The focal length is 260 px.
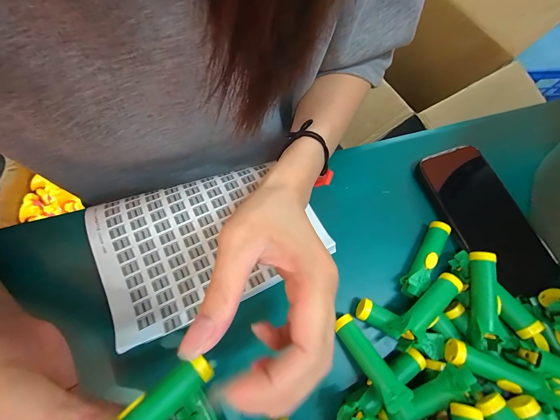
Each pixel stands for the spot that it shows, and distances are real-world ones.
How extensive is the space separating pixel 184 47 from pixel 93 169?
157 millimetres

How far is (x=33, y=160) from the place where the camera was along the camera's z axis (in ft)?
0.704

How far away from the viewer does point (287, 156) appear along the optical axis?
206 millimetres

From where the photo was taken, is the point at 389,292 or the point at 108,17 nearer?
the point at 108,17

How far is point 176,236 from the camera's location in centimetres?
25.9

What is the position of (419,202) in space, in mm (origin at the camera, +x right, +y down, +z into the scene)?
(159, -9, 297)

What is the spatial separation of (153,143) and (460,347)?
1.034 feet

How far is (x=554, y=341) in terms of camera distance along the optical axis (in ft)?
0.760

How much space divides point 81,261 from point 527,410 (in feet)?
1.424

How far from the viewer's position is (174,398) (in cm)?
15.4

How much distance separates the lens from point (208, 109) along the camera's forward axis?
0.222 metres

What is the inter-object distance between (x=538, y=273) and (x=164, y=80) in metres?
0.405

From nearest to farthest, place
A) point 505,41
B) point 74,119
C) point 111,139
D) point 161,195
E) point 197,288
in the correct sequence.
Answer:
1. point 74,119
2. point 111,139
3. point 197,288
4. point 161,195
5. point 505,41

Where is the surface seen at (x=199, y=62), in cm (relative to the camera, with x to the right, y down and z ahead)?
(-5.8, -10.6, 18.7)

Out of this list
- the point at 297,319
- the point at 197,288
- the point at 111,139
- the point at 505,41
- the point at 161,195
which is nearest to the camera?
the point at 297,319

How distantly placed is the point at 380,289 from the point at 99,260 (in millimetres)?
278

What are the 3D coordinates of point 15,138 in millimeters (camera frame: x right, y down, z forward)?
(-187, -51, 185)

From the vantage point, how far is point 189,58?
0.184 m

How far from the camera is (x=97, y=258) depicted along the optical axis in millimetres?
245

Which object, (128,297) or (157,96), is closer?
(157,96)

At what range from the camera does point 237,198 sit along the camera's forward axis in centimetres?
28.0

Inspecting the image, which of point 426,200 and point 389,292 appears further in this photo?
point 426,200

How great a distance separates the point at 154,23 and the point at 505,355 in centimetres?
36.9
